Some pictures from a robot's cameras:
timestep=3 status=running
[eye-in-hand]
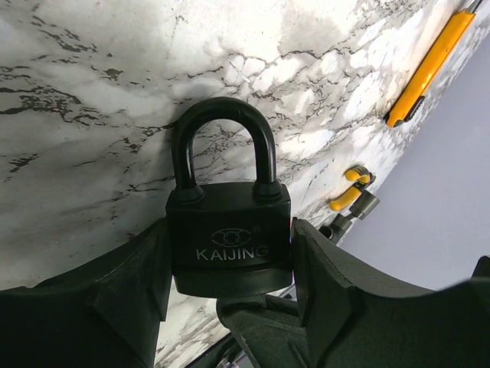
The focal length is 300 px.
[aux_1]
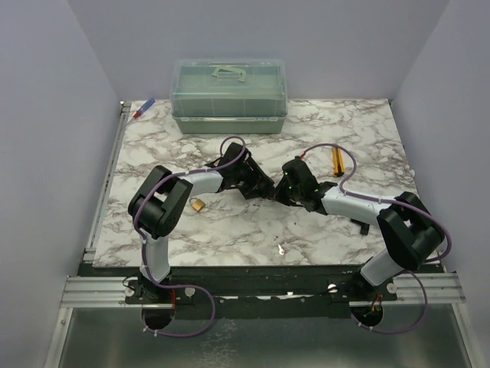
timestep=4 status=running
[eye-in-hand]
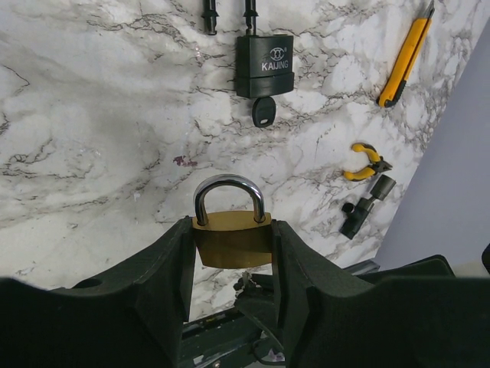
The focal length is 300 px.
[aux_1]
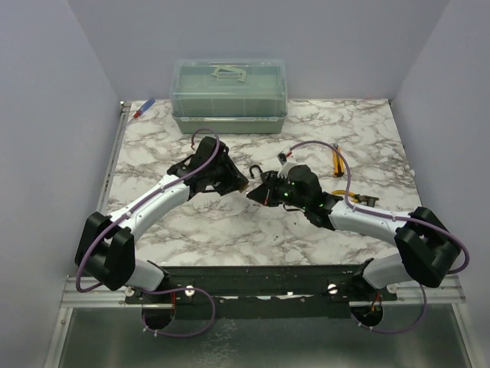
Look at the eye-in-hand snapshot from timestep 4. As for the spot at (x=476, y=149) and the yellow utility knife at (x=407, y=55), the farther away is the spot at (x=476, y=149).
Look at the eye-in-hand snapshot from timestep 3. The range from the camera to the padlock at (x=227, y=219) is twelve centimetres.
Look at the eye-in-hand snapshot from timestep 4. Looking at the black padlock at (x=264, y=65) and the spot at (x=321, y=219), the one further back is the spot at (x=321, y=219).
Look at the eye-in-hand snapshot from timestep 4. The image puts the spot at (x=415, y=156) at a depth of sixty-three centimetres.
